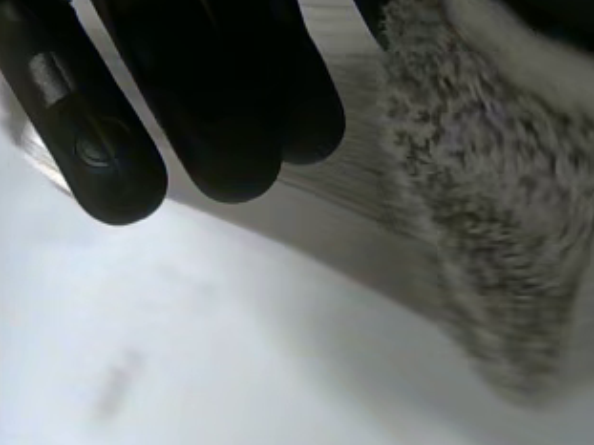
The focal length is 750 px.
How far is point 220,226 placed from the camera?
0.28 metres

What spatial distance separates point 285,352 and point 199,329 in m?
0.04

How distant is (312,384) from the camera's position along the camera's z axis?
0.758 feet

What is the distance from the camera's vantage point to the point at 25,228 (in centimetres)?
35.1

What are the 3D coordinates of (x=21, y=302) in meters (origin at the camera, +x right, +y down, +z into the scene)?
(-0.121, 0.035, 0.333)

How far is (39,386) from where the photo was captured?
0.31m

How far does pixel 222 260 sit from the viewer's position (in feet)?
0.89

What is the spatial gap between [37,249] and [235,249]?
0.12m

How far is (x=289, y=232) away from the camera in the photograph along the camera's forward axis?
25.5cm

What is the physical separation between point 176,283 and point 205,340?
0.03 metres

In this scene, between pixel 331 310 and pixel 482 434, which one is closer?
pixel 482 434

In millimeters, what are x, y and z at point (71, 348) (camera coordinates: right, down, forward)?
(-90, 50, 303)

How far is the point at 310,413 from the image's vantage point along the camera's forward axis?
22.9cm

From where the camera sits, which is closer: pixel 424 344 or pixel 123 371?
pixel 424 344

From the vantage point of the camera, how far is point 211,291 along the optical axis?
26.9 cm

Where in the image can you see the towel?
(507, 205)

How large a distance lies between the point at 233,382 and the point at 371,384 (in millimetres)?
52
